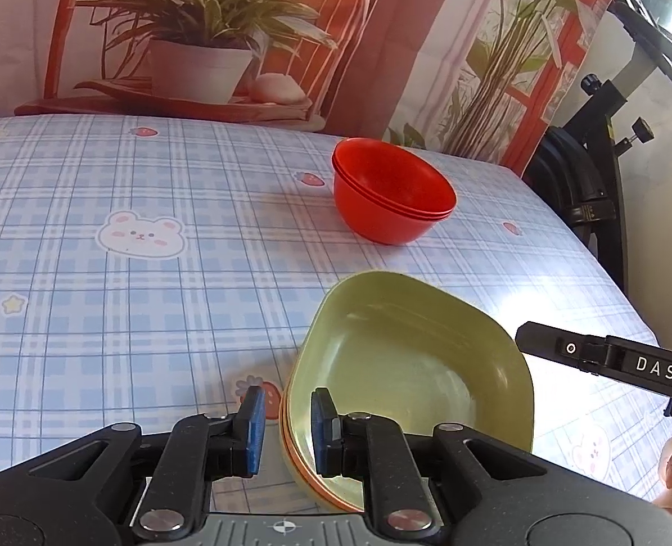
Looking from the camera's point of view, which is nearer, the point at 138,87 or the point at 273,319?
the point at 273,319

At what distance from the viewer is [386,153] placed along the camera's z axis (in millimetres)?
411

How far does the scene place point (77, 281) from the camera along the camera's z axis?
0.240 m

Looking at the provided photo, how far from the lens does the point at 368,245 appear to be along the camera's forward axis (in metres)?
0.376

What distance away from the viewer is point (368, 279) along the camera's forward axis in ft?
0.773

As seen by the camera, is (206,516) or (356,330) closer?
(206,516)

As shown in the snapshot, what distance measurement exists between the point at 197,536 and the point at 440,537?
3.8cm

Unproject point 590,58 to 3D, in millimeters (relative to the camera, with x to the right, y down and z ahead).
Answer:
(661, -544, 819)

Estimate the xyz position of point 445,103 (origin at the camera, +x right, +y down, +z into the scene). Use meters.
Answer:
(0.205, -0.306, 0.703)

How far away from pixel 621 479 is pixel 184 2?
2.301ft

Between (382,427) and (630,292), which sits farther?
(630,292)

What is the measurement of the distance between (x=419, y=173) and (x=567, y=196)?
2.212 feet

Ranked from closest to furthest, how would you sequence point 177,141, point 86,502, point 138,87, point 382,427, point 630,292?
point 86,502 < point 382,427 < point 177,141 < point 138,87 < point 630,292

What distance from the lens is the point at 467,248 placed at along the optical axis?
1.435 ft

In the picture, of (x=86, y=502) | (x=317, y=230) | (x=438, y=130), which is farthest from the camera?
(x=438, y=130)

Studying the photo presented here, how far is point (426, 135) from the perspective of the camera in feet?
2.451

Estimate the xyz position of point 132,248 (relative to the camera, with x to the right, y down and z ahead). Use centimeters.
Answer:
(-14.5, -1.9, 27.7)

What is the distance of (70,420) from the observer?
17.8 cm

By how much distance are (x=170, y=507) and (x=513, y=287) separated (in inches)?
16.59

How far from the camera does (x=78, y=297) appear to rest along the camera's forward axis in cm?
23.2

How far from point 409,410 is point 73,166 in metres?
0.343

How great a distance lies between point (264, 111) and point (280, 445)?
0.518 meters

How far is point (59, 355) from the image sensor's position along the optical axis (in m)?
0.200
